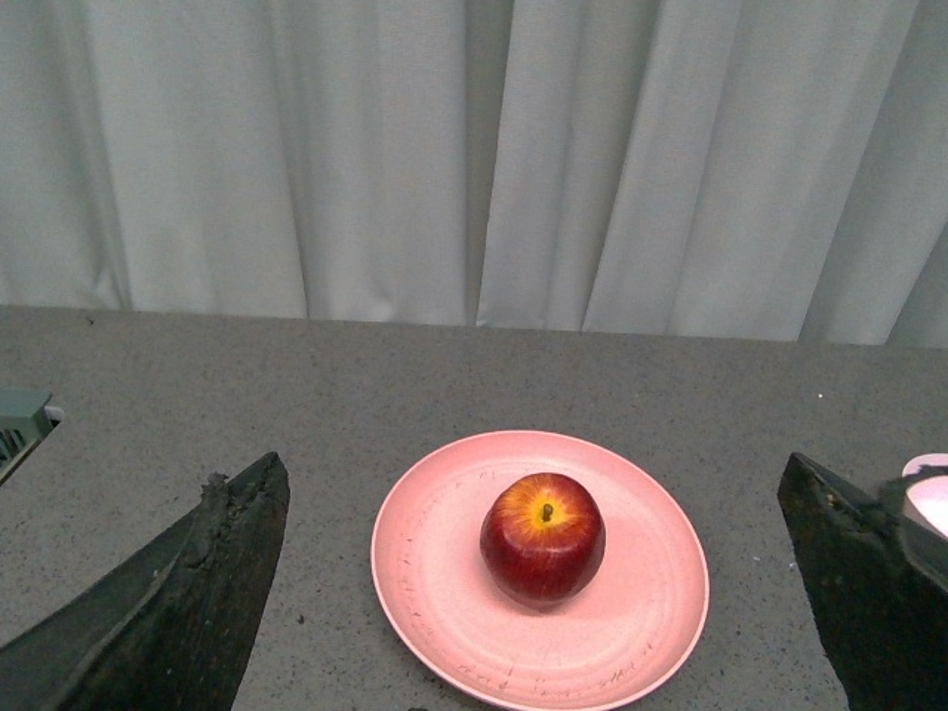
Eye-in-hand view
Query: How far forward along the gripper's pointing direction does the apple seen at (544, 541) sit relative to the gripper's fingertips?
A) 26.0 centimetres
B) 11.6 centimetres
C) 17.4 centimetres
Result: C)
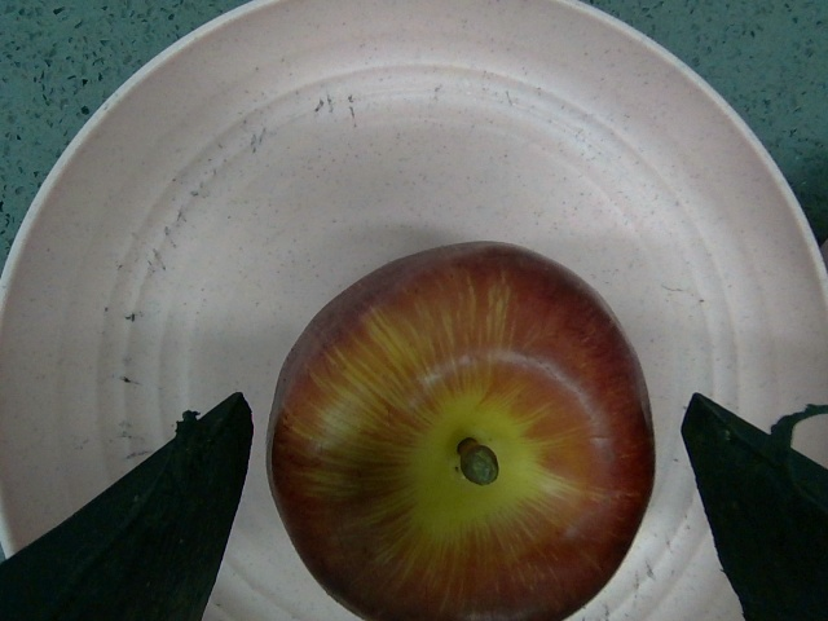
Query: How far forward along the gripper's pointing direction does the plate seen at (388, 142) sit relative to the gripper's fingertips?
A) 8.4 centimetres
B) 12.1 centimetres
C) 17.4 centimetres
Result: A)
